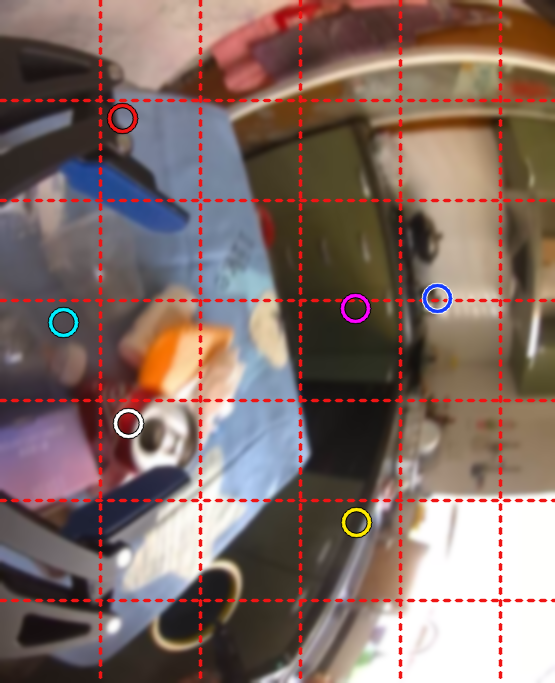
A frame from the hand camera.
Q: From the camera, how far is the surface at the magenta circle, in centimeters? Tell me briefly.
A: Maybe 154.9cm.
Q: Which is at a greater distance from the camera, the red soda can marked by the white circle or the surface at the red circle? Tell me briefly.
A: I'd go with the surface at the red circle.
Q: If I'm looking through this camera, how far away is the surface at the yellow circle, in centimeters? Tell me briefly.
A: 76.5cm.
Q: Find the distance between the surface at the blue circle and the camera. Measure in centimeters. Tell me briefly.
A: I'd estimate 154.7cm.
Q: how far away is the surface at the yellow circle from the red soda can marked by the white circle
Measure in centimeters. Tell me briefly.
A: Approximately 89.0cm.
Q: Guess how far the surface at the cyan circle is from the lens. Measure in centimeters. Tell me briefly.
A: Roughly 19.1cm.
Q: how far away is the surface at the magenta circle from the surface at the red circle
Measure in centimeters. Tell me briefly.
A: Somewhere around 146.8cm.
